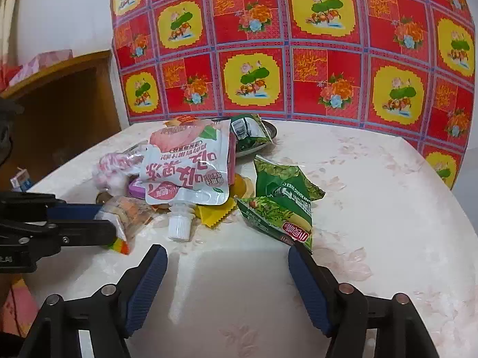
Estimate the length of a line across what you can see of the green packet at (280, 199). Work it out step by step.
Physical span ~ 5.0 cm
Endpoints: (270, 235), (291, 165)
Span in the image = sqrt((291 - 270)**2 + (235 - 165)**2) = 73 px
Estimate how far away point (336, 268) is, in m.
0.111
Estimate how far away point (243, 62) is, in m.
0.356
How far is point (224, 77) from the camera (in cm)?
38.7
